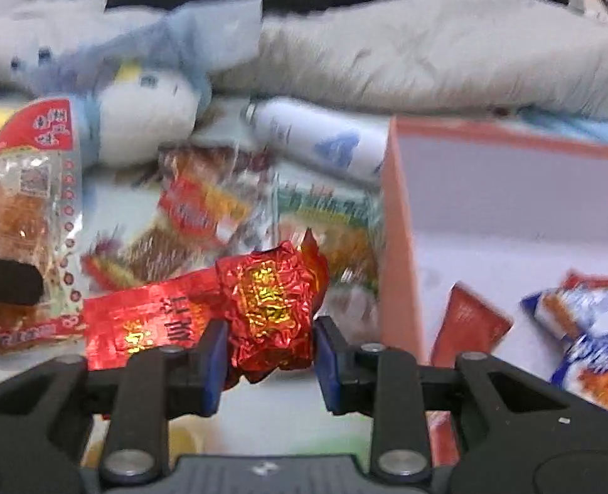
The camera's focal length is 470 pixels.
Not the pixel distance, the real one: how far is the red foil packet seen at x=260, y=305 from pixel x=91, y=385? Approximately 69 mm.
Not the pixel distance, the real one: how far is pixel x=471, y=244 from the blue-and-white packet seen at x=604, y=356? Approximately 183 mm.
I'm trying to figure out if pixel x=307, y=392 or the red foil packet seen at x=260, y=305 is closer to the camera. Which? The red foil packet seen at x=260, y=305.
Say which is more distant from the camera: the blue-and-white packet seen at x=604, y=356 or pixel x=279, y=112. Pixel x=279, y=112.
Please verify whether the lens is less than 1000 mm from pixel x=330, y=59. Return a boolean. True
Next, the distance between pixel x=279, y=112 and pixel x=528, y=227. Approximately 294 mm.
the depth at pixel x=528, y=227? Approximately 424 mm.
Figure out whether pixel x=471, y=244 or pixel x=592, y=301 is nearer the camera. Pixel x=592, y=301.
